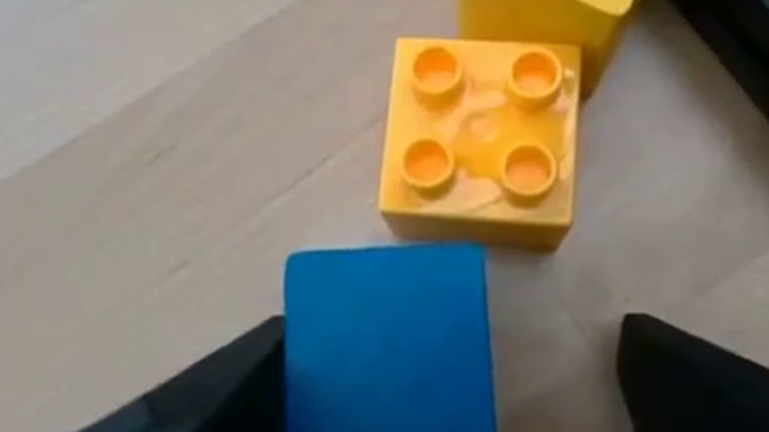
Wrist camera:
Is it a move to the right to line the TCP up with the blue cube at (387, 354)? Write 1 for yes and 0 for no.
0
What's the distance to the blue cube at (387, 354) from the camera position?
The range from the camera to the blue cube at (387, 354) is 9 cm.
